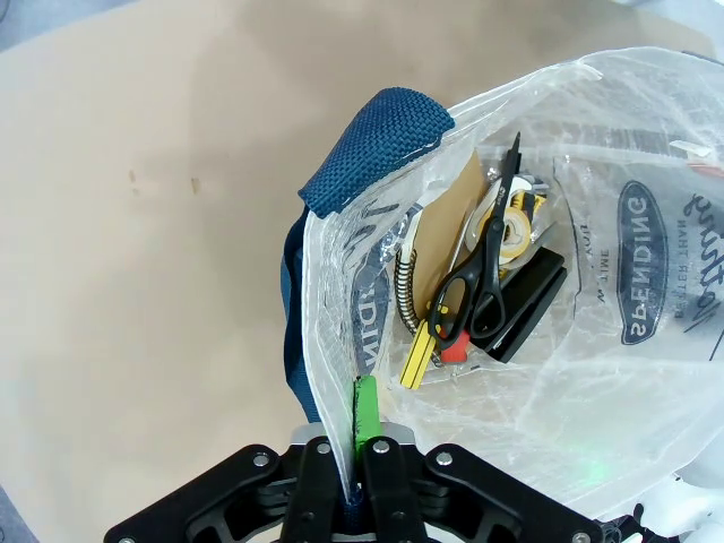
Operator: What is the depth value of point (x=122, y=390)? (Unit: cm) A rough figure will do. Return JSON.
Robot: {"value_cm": 36}
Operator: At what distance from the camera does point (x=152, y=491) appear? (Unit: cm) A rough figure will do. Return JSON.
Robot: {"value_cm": 38}
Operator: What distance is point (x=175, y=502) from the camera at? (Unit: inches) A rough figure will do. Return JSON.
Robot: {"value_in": 3}
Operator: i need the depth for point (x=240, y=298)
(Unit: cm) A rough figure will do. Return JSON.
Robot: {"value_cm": 38}
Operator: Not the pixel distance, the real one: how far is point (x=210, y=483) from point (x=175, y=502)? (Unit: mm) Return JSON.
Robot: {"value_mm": 10}
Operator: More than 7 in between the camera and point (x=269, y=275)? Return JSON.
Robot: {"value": true}
